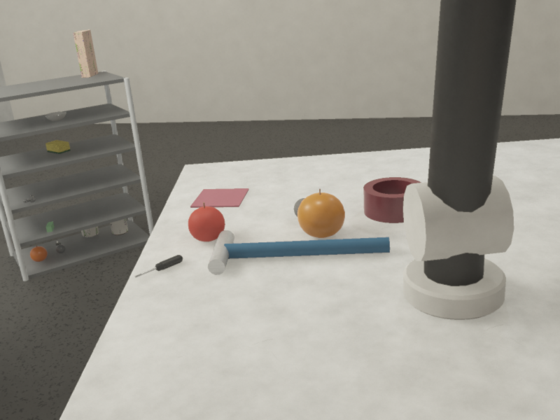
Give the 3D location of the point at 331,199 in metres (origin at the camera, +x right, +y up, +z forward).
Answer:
(0.085, 0.018, 1.001)

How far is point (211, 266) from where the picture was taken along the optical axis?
3.034 feet

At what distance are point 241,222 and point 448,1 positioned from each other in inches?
23.54

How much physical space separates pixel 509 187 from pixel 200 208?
0.601m

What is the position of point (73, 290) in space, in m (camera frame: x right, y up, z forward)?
(-0.801, -0.314, 2.358)

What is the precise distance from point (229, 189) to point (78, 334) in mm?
1076

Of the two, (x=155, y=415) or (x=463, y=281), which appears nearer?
(x=155, y=415)

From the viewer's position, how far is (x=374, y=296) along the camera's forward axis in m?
0.835

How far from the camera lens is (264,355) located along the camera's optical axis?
0.725m

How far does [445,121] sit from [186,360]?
0.413m

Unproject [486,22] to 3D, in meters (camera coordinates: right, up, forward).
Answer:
(0.210, 0.191, 0.618)

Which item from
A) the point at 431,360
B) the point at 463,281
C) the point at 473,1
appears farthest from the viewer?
the point at 463,281

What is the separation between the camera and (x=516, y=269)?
877mm

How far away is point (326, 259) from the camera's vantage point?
95.1cm

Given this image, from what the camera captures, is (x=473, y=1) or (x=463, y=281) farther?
(x=463, y=281)

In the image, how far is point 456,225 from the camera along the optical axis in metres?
0.732

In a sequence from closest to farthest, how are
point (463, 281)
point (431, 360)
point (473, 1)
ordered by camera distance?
point (473, 1)
point (431, 360)
point (463, 281)

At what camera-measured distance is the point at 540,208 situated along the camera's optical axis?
42.24 inches

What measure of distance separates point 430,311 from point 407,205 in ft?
0.461

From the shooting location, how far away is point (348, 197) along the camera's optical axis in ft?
3.919

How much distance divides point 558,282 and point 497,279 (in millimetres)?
114

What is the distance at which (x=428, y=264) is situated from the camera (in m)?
0.792

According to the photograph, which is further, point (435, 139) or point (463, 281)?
point (463, 281)
